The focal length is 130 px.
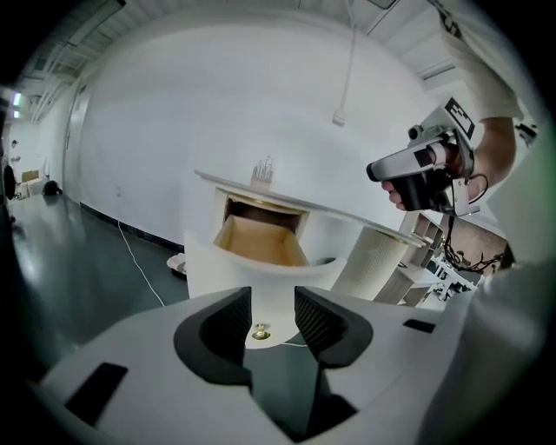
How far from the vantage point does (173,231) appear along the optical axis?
0.927m

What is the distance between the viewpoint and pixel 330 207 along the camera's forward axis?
3.010 ft

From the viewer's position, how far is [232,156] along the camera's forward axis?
30.81 inches

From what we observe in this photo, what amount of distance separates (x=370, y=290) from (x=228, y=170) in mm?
1159

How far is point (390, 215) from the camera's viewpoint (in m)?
0.981

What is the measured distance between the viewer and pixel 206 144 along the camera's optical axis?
0.743 m

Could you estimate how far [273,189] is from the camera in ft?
2.821

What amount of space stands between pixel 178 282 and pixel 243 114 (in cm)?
121.2

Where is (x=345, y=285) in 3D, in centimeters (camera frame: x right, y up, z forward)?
(43.6, -39.5, 72.4)

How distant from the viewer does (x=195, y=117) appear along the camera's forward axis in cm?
67.2

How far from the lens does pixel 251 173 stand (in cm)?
82.2

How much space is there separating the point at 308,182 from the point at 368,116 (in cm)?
74.5

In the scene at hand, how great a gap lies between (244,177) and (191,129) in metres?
0.529

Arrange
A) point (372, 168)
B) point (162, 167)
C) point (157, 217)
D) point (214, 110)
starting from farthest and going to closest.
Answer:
1. point (157, 217)
2. point (162, 167)
3. point (214, 110)
4. point (372, 168)

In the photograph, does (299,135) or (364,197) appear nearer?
(299,135)

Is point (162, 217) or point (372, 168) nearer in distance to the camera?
point (372, 168)

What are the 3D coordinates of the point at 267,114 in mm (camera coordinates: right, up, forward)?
(-57, 702, 703)
